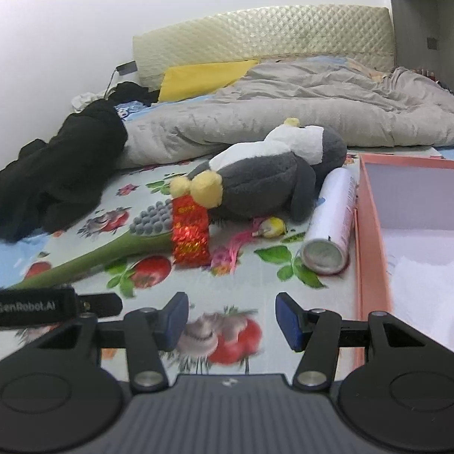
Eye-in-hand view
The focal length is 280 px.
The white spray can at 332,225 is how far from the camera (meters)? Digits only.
0.328
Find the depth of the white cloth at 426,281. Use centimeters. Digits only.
26.9
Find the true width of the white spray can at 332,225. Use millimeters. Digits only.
56
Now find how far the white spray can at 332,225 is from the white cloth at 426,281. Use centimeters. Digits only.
14.0
